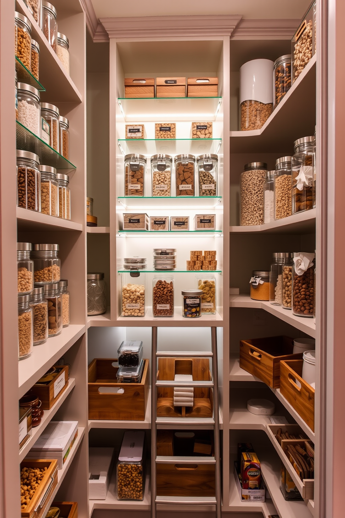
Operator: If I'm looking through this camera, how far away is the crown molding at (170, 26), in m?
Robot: 1.707 meters
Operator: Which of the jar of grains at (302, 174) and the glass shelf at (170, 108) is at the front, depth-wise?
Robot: The jar of grains
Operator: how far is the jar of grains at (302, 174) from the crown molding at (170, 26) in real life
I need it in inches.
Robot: 40.4 inches
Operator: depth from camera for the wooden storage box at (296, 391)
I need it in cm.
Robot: 132.1 centimeters
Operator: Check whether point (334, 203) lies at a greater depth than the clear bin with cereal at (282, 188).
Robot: Nope
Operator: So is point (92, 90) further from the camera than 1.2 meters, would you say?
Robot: Yep
